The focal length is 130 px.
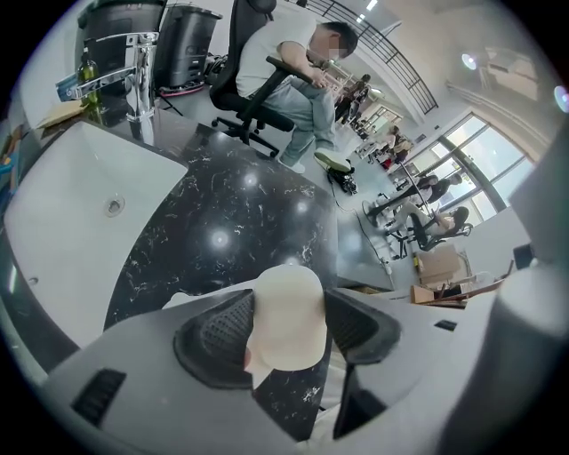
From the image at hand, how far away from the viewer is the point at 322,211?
11.28 inches

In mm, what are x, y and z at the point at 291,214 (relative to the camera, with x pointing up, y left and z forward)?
(18, -7, 235)

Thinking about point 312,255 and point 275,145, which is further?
point 275,145

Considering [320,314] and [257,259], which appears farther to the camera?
[257,259]

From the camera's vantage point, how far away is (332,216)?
30.0cm

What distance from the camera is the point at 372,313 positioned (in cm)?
5.1

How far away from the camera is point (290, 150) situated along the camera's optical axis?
1.070m

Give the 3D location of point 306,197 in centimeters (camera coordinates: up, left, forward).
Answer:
(5.7, -4.0, 27.7)

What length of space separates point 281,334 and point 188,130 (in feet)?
1.152

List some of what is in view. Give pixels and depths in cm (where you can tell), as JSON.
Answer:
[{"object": "chrome faucet", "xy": [142, 84]}, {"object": "office chair", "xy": [255, 107], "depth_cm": 58.1}, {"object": "marble counter", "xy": [239, 213], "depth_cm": 18.4}]

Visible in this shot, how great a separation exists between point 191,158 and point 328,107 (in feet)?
3.036

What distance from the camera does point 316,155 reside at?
2.632ft

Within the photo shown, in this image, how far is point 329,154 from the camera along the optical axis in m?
0.778

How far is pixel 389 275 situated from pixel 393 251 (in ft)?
1.503

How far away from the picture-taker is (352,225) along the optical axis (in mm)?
1411

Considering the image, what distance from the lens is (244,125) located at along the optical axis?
0.898 meters

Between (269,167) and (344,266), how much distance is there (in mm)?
1112

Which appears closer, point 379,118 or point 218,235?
point 218,235
